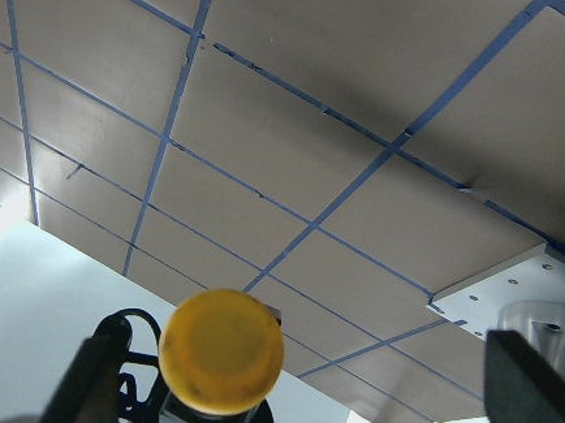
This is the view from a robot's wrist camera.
Question: Find the true width of the cap seen at column 221, row 346. Reply in plain English.
Answer: A gripper closing on the cap seen at column 221, row 346 needs an opening of about 3.6 centimetres.

Question: please estimate depth for the cap seen at column 221, row 346
Reply in plain English.
Answer: The camera sees the cap seen at column 221, row 346 at a depth of 17.6 centimetres.

